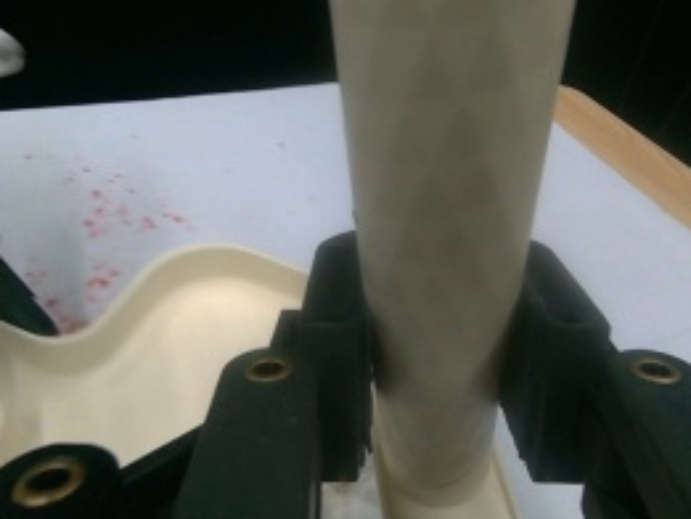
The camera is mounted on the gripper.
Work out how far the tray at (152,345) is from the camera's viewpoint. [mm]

About 228 millimetres.

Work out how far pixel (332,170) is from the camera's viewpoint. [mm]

About 338 millimetres.

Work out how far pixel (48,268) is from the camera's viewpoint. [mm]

About 256 millimetres.

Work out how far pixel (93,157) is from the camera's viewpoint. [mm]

About 323 millimetres.

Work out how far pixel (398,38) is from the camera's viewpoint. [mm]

About 53 millimetres.

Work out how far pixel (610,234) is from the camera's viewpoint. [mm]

About 318 millimetres.

